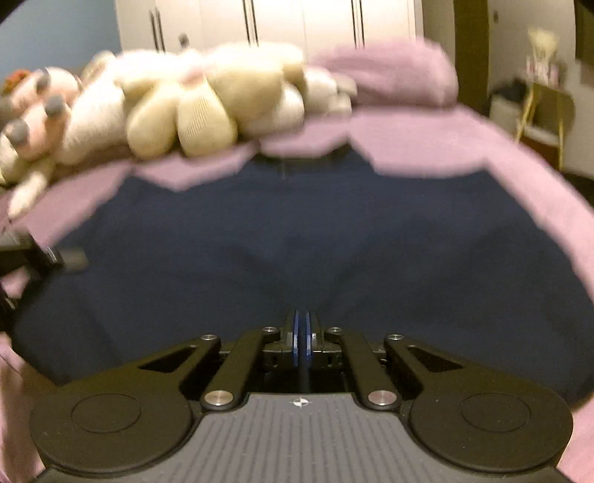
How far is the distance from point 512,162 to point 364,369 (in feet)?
1.89

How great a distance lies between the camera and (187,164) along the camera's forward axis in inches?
21.83

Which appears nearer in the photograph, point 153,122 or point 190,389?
point 190,389

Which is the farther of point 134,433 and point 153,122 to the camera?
point 153,122

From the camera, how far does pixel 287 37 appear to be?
1.61 m

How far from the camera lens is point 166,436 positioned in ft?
0.13

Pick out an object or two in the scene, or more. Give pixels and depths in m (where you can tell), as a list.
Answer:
- pink bed (426,137): 0.521 m
- small yellow-legged table (546,111)
- lilac pillow (390,70): 0.678 m

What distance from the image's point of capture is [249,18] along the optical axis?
1.50 m

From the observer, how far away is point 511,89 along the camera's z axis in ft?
5.00

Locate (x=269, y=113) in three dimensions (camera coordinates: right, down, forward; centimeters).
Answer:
(-7.4, -30.9, 56.0)

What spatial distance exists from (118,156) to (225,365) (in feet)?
3.04

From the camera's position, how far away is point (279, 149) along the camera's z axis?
20.79 inches

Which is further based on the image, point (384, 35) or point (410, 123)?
point (384, 35)

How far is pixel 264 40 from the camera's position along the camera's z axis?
1.63 meters

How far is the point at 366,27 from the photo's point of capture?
1.49 meters

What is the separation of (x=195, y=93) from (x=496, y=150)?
694mm

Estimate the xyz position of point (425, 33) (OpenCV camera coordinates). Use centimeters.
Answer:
(155.1, -277.0, 242.8)

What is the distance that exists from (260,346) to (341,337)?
2.8cm
